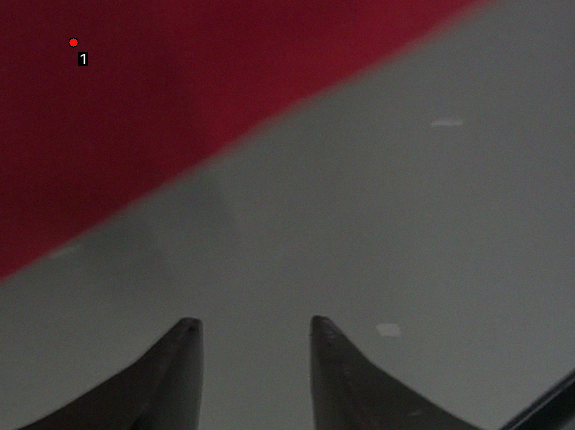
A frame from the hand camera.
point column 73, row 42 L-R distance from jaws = 0.049 m left.
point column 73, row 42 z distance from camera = 0.149 m.
